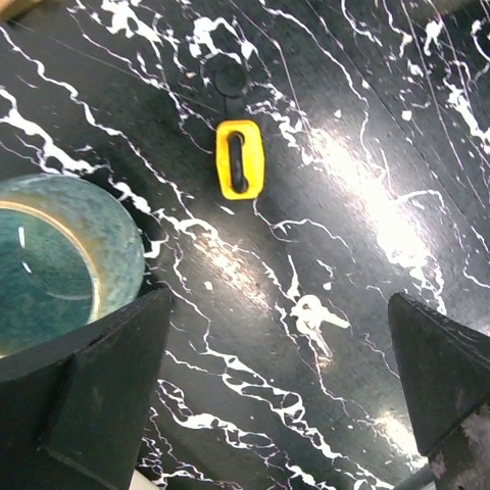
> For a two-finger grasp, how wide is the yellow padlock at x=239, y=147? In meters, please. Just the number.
0.029
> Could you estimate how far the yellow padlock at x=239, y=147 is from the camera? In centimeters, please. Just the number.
22.6
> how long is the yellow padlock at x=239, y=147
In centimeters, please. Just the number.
4.8
